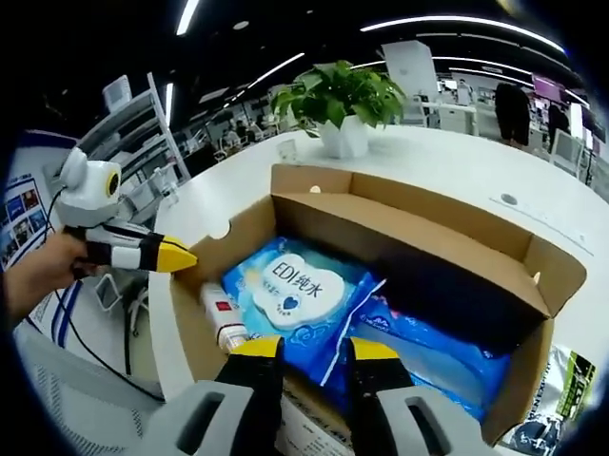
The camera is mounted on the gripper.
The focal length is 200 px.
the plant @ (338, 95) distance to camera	39 cm.
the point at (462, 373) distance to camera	7 cm.
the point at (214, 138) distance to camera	482 cm.
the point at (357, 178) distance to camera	31 cm.
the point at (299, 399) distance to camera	13 cm.
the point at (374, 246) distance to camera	15 cm.
